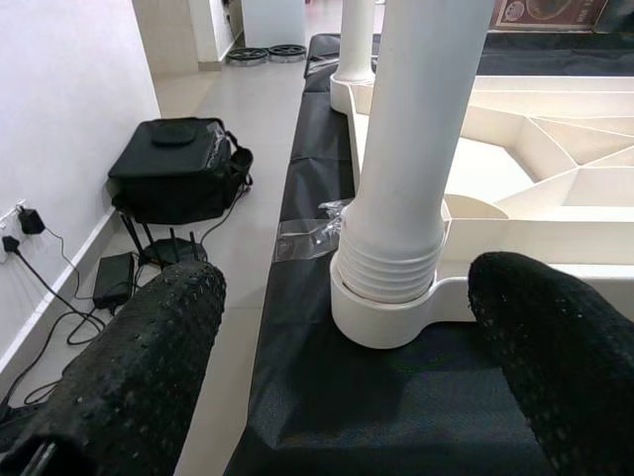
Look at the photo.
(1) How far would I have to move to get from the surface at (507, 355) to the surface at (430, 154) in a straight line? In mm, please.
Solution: around 95 mm
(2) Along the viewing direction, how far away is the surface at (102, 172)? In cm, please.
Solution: around 125.4 cm
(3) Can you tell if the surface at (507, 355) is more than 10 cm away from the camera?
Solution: no
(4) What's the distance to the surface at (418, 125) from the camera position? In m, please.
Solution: around 0.152 m
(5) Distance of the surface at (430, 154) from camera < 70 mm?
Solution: no
